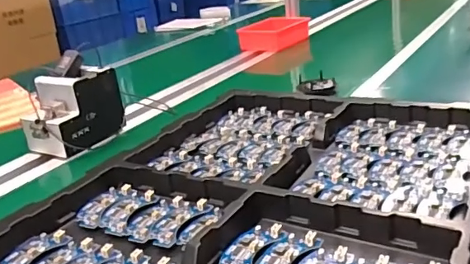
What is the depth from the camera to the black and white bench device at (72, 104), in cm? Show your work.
Opposite edges: (69, 49), (69, 157)
Real size across the view ≈ 22.7 cm
Size in pixels = 157 − 49 = 108 px
Focal length ≈ 480 px
Distance from the camera = focal length × real size / size in pixels = 480 × 22.7 / 108 = 100.9 cm
